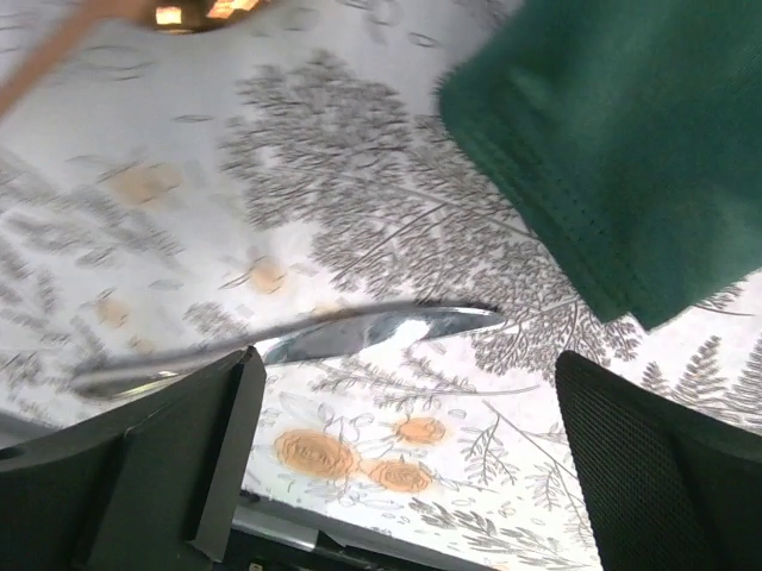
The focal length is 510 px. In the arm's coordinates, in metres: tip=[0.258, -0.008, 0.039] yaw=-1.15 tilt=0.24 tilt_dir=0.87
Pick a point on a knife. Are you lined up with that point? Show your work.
Knife: pixel (394, 327)
Where the gripper would land: (414, 301)
Error right in the image ≈ -0.007 m
Error up in the image ≈ -0.012 m
Image right, in the arm's axes = (cos(yaw), sin(yaw)) = (cos(-1.15), sin(-1.15)) = (0.408, -0.913)
Image up, in the arm's axes = (-sin(yaw), cos(yaw)) = (0.913, 0.408)
Move = error right × image right + error up × image up = -0.007 × (0.408, -0.913) + (-0.012) × (0.913, 0.408) = (-0.014, 0.001) m
Goal = tip + move = (0.258, -0.008) + (-0.014, 0.001) = (0.244, -0.007) m
Distance to move = √((-0.014)² + 0.001²) = 0.014 m
Lined up (within 0.02 m)? 0.014 < 0.02, so yes
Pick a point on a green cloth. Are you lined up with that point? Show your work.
Green cloth: pixel (686, 130)
Where the gripper would land: (414, 301)
Error right in the image ≈ 0.059 m
Error up in the image ≈ 0.068 m
Image right, in the arm's axes = (cos(yaw), sin(yaw)) = (cos(-1.15), sin(-1.15)) = (0.408, -0.913)
Image up, in the arm's axes = (-sin(yaw), cos(yaw)) = (0.913, 0.408)
Move = error right × image right + error up × image up = 0.059 × (0.408, -0.913) + 0.068 × (0.913, 0.408) = (0.086, -0.026) m
Goal = tip + move = (0.258, -0.008) + (0.086, -0.026) = (0.344, -0.034) m
Distance to move = √(0.086² + (-0.026)²) = 0.090 m
Lined up (within 0.02 m)? 0.090 ≥ 0.02, so no
